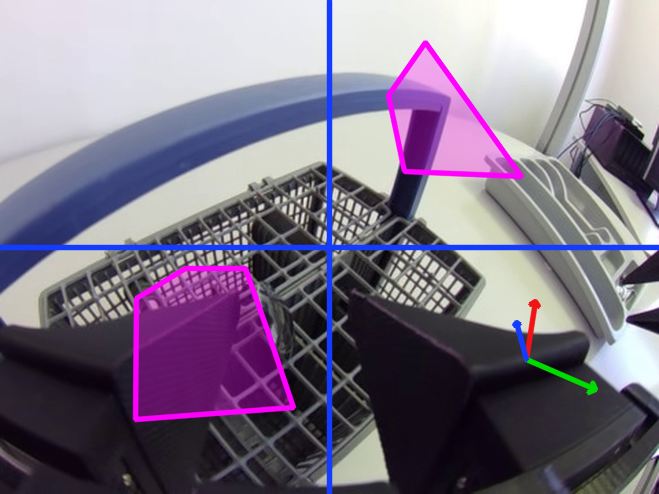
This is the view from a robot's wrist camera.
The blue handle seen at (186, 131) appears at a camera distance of 2.1 in.
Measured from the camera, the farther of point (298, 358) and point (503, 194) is point (503, 194).
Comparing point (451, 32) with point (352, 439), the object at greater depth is point (451, 32).
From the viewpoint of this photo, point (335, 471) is 7.3 in away.
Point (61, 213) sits 1.6 in from the camera.
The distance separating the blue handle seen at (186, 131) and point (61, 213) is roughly 1.2 in.
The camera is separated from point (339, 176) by 8.6 in.
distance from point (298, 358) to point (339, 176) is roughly 5.4 in
